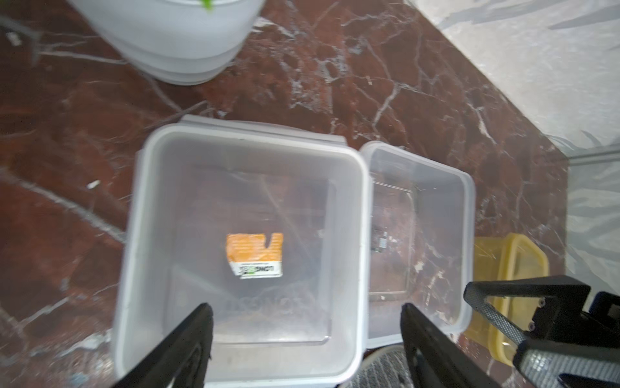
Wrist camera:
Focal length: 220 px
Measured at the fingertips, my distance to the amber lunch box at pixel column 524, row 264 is 41.4cm.
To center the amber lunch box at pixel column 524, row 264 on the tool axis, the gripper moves 33.3cm to the right and 15.5cm down.
